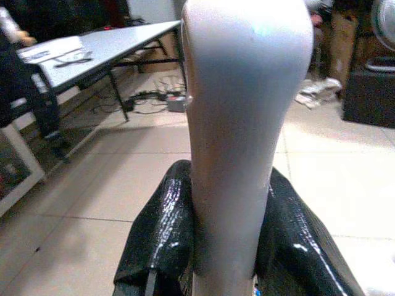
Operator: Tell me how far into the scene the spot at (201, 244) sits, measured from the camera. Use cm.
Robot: 6.7cm.
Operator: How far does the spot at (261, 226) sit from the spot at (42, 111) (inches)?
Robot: 22.7in.
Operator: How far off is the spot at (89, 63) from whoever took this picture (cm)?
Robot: 79.4cm.
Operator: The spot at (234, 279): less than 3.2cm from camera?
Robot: No.
